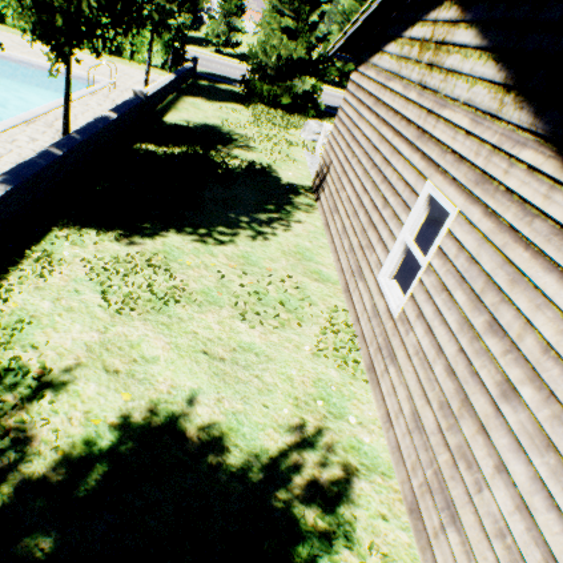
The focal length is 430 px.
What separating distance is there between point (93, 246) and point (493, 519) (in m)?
6.24

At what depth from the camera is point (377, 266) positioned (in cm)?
687

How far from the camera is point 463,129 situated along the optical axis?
5.43 meters

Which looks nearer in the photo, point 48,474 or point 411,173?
point 48,474

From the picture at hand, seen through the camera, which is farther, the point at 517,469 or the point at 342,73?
the point at 342,73

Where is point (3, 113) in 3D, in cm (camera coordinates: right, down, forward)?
(-1071, -646, 1513)

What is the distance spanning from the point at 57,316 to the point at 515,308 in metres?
5.03

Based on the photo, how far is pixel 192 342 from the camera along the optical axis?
5.63m

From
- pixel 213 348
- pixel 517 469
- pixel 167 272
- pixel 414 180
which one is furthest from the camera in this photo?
pixel 167 272

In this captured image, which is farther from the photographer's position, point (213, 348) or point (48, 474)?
point (213, 348)

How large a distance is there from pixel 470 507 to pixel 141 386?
3.37 metres

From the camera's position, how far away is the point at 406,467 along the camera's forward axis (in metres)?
4.79

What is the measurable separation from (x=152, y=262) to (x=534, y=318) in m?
5.32

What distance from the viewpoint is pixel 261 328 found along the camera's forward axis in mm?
6404

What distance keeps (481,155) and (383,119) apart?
375cm

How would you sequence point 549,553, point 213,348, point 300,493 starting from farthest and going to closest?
point 213,348 → point 300,493 → point 549,553

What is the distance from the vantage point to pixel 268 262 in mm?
8187

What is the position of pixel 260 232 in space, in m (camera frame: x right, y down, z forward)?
(-0.50, -1.07, 9.25)

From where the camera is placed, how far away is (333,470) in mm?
4707

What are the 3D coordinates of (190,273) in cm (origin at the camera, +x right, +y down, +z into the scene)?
(-155, -14, 703)

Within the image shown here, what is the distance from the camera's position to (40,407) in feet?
13.3

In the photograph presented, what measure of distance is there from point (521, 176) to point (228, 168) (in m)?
8.99

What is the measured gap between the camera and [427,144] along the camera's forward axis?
6260mm
